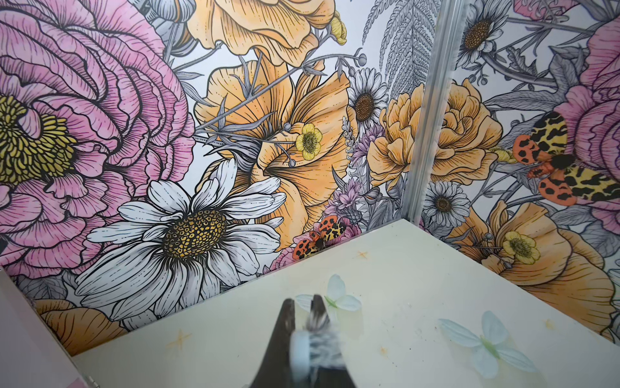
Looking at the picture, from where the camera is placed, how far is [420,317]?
1.220 ft

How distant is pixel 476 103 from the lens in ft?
1.562

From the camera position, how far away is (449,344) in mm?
332

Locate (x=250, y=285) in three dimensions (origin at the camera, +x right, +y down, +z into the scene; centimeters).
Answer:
(-10.5, 18.2, 43.2)

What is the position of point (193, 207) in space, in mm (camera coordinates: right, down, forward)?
(-179, 30, 353)

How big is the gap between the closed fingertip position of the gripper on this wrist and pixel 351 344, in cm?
30.6

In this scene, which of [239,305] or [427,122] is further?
[427,122]

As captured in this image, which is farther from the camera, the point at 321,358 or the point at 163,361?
the point at 163,361

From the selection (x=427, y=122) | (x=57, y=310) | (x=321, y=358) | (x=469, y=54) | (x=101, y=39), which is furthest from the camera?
(x=427, y=122)

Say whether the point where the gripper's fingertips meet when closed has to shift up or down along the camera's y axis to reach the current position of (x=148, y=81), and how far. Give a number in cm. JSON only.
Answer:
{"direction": "up", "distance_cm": 17.7}

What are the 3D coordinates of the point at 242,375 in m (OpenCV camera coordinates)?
(-0.084, 0.243, 0.300)

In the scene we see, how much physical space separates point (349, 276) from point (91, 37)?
512 millimetres

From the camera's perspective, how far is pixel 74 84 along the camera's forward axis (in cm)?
24.6

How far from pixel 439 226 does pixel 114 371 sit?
735mm

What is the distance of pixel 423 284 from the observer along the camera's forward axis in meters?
0.429

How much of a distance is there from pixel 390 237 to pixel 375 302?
0.682ft

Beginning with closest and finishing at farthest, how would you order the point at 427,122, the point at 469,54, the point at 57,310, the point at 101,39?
1. the point at 101,39
2. the point at 57,310
3. the point at 469,54
4. the point at 427,122

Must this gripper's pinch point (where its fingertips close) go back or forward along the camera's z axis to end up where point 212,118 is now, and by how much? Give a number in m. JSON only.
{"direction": "forward", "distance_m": 0.229}

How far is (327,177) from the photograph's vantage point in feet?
1.552

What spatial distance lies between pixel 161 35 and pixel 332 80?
263 mm

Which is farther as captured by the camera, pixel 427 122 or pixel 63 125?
pixel 427 122

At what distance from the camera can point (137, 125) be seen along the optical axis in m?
0.284

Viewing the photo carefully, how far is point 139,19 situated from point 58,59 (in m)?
0.093

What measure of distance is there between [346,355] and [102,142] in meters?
0.428

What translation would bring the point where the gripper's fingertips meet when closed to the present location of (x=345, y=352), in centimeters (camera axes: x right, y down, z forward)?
(6.3, 17.9, 22.9)

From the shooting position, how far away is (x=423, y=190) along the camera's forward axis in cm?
62.5

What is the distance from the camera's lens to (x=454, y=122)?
20.58 inches
